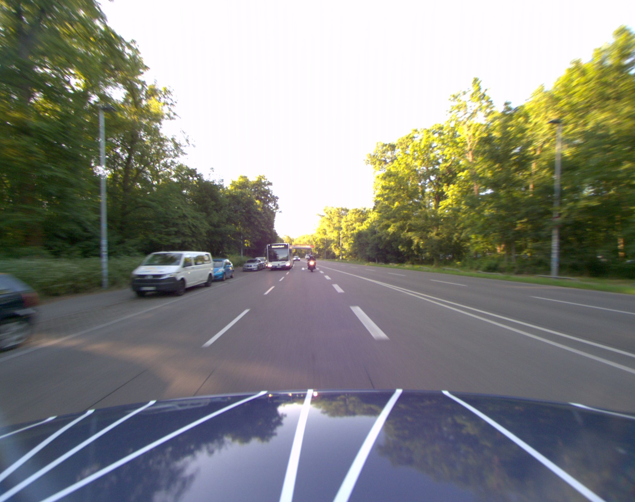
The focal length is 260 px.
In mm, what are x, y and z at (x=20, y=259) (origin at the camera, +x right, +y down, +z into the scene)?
(-13623, 374, 11621)

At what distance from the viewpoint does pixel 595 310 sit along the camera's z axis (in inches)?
277

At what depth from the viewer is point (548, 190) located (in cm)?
1467

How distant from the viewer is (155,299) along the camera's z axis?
10813 millimetres

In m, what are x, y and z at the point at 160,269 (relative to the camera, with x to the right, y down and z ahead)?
(-6.53, 0.77, 10.69)

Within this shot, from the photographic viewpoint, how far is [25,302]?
4.96 meters

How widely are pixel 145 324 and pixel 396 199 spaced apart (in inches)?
1233

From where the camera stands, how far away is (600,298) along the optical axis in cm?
857

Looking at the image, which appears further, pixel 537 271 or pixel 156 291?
pixel 537 271

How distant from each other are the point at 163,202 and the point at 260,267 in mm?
12342

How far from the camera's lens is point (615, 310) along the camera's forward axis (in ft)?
23.0

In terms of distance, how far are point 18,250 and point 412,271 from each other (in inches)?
957

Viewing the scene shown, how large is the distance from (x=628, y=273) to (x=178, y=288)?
21.5m

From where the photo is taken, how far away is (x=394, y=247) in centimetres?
4083

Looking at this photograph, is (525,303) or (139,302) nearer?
(525,303)

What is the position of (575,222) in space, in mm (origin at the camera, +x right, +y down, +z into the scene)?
(13306, -1466, 14002)

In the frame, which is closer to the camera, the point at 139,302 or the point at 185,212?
the point at 139,302

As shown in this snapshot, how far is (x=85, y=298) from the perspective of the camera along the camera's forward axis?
10575mm

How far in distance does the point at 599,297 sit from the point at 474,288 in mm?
3729

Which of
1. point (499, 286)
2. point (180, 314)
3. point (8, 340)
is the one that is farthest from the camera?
point (499, 286)

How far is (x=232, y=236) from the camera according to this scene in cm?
3240

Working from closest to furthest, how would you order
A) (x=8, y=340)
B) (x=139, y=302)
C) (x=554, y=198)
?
(x=8, y=340) < (x=139, y=302) < (x=554, y=198)

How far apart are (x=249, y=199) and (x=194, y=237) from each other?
11.6 metres
